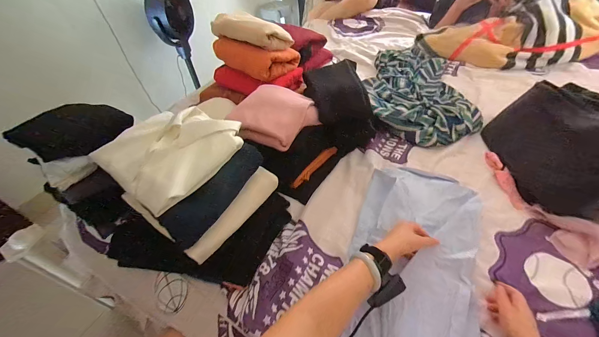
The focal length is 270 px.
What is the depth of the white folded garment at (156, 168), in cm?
53.9
